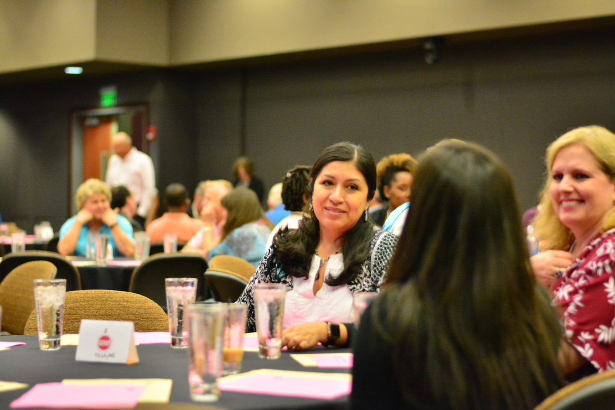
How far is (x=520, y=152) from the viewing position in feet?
26.1

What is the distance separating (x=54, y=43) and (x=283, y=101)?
3281mm

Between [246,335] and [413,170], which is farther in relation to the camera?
[246,335]

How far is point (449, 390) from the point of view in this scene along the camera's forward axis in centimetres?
122

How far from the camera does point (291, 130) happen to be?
9.59 meters

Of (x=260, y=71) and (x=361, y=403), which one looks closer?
(x=361, y=403)

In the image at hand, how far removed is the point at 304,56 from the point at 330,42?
2.43 feet

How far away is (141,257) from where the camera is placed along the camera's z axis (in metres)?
5.27

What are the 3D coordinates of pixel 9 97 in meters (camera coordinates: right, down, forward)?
(-5.19, -1.87, 12.48)

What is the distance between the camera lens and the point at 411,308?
126 centimetres

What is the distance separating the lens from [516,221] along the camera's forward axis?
4.31 feet

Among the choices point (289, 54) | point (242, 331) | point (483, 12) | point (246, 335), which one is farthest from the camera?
point (289, 54)

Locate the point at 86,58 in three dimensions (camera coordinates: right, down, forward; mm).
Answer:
(-2904, -1926, 9430)

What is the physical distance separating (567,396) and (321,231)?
1.49 m

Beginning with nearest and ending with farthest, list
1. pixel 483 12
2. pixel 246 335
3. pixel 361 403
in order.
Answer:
pixel 361 403 < pixel 246 335 < pixel 483 12

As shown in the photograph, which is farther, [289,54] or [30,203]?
[30,203]

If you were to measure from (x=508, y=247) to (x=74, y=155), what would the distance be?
11.0m

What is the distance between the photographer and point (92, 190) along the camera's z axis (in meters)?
5.61

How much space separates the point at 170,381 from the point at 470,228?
713 millimetres

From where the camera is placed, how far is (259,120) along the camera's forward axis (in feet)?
32.6

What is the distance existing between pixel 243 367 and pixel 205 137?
9036 millimetres

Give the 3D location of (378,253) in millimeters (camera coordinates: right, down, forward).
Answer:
(239, 163, 2422)

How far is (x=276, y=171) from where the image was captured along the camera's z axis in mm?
9703
